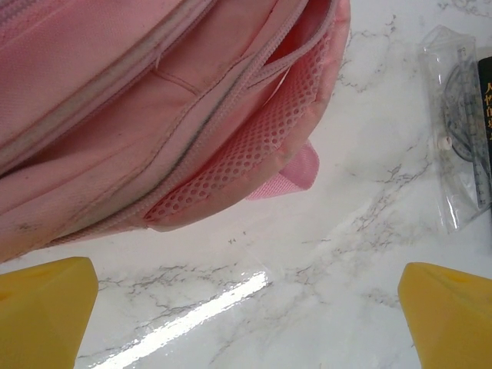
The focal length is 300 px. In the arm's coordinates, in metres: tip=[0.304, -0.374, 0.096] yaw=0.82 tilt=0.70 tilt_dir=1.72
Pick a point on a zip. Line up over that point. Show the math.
Zip: at (151, 199)
Going straight down, the gripper lands at: (180, 239)
Gap right in the image ≈ -0.027 m
Gap up in the image ≈ 0.024 m
Image right, in the arm's axes = (cos(yaw), sin(yaw)) = (cos(0.82), sin(0.82)) = (0.682, 0.731)
Image up, in the arm's axes = (-sin(yaw), cos(yaw)) = (-0.731, 0.682)
Move = gap right * image right + gap up * image up = -0.027 * (0.682, 0.731) + 0.024 * (-0.731, 0.682) = (-0.036, -0.003) m
Goal = tip + move = (0.304, -0.374) + (-0.036, -0.003) = (0.268, -0.377) m
Length of the move = sqrt((-0.036)^2 + (-0.003)^2) = 0.036 m
Already lined up (within 0.02 m)? 0.036 >= 0.02, so no
